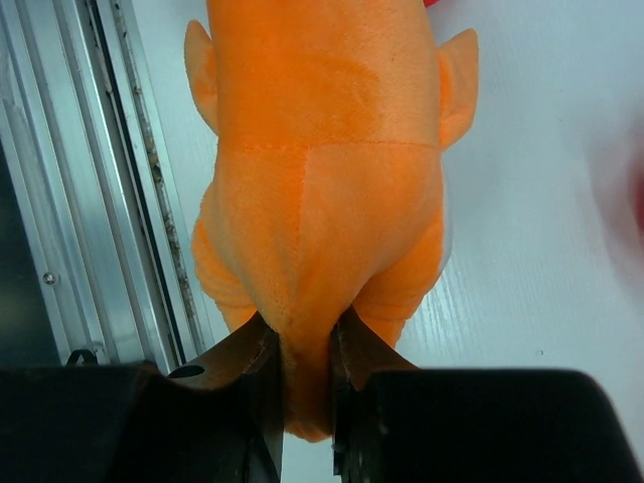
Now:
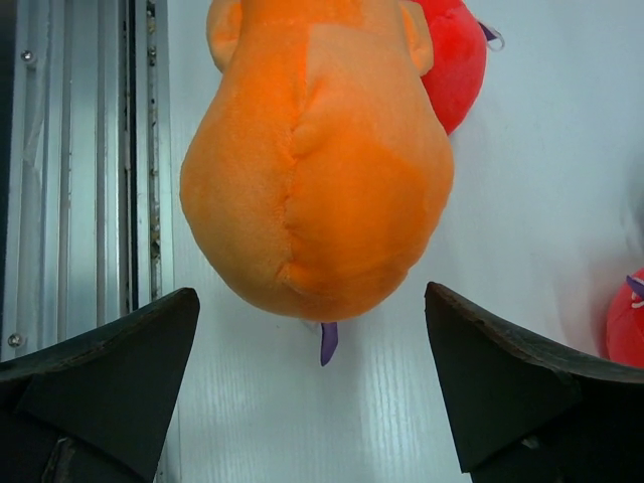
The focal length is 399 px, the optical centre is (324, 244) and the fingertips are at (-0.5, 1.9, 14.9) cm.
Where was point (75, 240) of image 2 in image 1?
[76, 176]
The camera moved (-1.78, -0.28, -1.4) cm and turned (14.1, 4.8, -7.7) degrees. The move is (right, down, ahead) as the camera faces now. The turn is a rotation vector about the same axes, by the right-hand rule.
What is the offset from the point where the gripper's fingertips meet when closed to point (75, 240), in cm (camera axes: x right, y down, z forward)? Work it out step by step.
Same point in image 1: (76, 176)
Lens distortion: small
With the camera's turn undone = (76, 176) rotated by (-14.1, -4.8, 7.7) degrees = (39, 238)
Shift in x = 39 - 75 = -36 px
Pixels from centre = 39 - 324 = -285 px
Depth = (focal length * move right - pixels from centre * move ahead) / shift = (399 * (-1.78) - (-285) * (-1.4)) / (-36) = (-710.22 - 399) / (-36) = -1109.22 / (-36) = 30.8 cm
Right of the camera ≈ -19.4 cm
Down from the camera ≈ -0.3 cm
Offset = (right, down, depth) - fingertips = (-19.4, -0.3, 30.8) - (-0.5, 1.9, 14.9) = (-18.9, -2.2, 15.9) cm
Between the fingers? no
